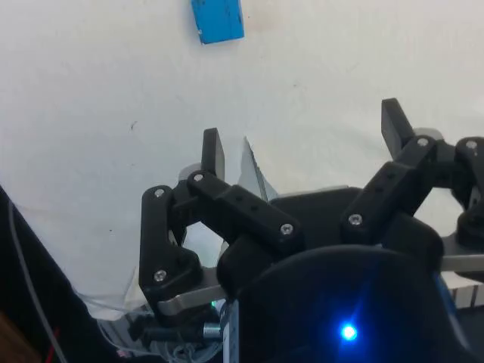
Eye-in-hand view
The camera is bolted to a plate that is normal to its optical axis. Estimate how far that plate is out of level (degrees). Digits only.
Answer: 39
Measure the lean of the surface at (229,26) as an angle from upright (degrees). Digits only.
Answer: 89
